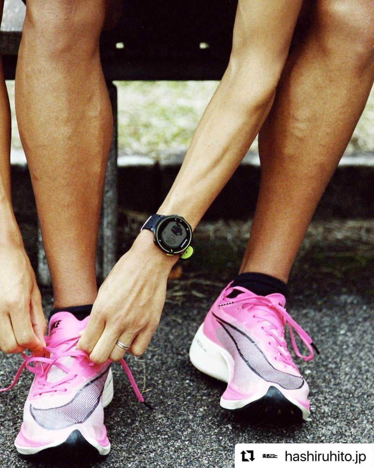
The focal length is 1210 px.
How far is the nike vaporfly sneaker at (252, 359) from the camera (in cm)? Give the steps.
Edges: (230, 283), (230, 409)
True span across the line of sight: about 14.1 cm
Span in the image = 409 - 283 = 126 px
Distance = focal length * true span / span in the image = 1210 * 14.1 / 126 = 135.4 cm
